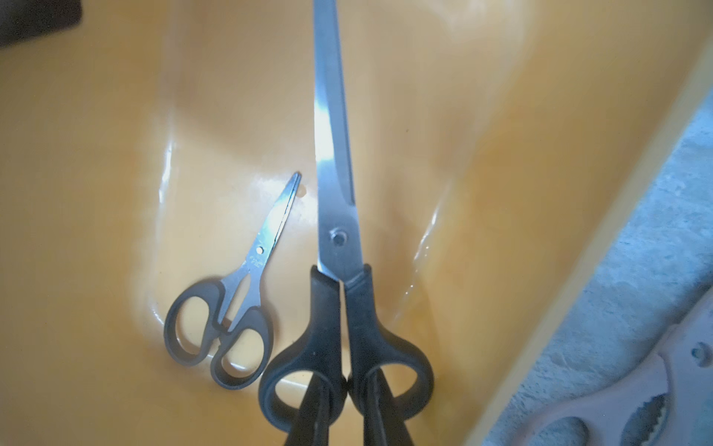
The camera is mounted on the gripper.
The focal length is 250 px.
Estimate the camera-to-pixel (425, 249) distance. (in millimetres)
137 millimetres.
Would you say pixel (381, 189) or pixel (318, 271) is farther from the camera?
Pixel (381, 189).
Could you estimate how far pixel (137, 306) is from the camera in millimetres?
145 millimetres.
